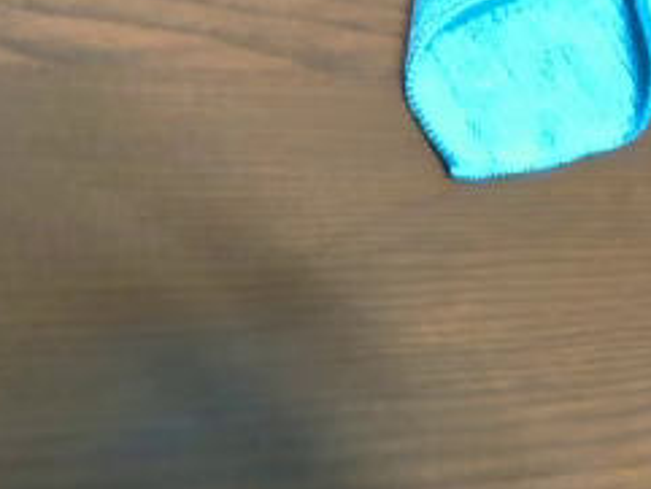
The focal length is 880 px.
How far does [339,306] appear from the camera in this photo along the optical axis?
26.8 cm

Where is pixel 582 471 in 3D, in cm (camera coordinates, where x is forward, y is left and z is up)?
(26.0, -7.9, -7.0)

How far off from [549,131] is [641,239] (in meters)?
0.053

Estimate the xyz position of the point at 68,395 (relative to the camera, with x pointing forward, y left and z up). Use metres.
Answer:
(0.235, 0.066, -0.039)

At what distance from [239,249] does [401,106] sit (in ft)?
0.290

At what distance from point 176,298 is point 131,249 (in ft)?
0.065

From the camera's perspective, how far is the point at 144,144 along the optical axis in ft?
0.921

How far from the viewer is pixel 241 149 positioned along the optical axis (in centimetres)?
28.9

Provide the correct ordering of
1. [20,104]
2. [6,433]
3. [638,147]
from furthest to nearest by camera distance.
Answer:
[638,147] > [20,104] > [6,433]

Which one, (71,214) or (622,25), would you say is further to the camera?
(622,25)

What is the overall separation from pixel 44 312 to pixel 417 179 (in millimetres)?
128

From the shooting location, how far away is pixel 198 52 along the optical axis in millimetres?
306

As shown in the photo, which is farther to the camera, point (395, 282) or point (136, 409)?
point (395, 282)

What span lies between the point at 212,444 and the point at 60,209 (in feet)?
0.268

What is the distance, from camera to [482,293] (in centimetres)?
28.5

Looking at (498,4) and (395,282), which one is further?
(498,4)

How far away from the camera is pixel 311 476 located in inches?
9.41

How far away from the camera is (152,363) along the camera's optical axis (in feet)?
0.802

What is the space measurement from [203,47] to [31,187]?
8.0 cm

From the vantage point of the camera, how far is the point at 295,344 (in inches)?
10.17

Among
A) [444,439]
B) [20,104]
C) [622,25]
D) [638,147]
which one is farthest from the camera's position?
[622,25]

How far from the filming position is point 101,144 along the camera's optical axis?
0.908ft

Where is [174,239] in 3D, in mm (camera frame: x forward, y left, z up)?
(266, 44, 1)
